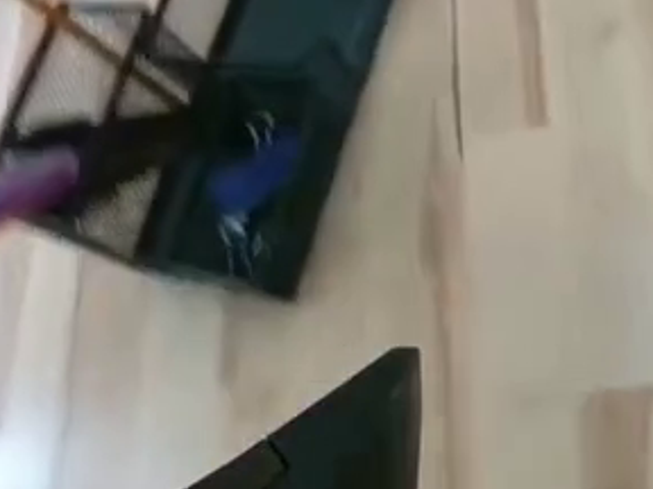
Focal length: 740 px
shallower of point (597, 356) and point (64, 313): point (597, 356)
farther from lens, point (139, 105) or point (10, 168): point (139, 105)
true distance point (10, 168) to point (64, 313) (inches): 5.8
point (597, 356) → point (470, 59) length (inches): 6.5
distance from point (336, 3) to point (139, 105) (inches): 5.0
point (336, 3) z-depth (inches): 16.3
